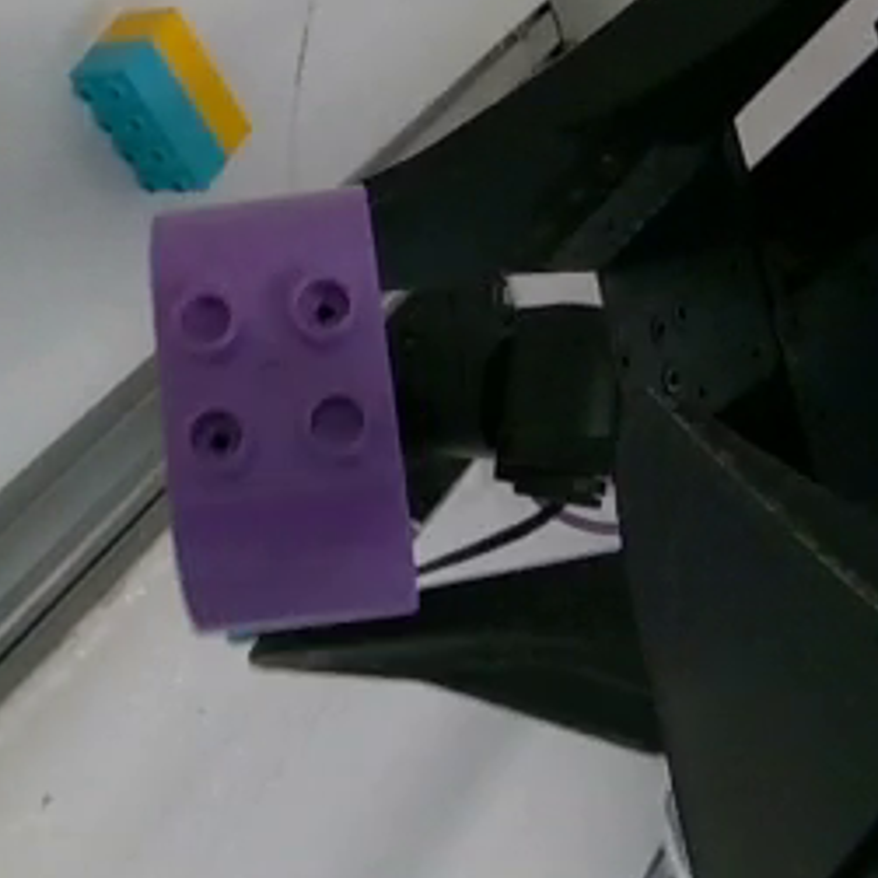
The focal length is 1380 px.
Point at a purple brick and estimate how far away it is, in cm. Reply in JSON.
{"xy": [288, 491], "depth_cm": 18.6}
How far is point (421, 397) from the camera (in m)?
0.650
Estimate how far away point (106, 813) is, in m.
0.547
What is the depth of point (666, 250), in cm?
25.3
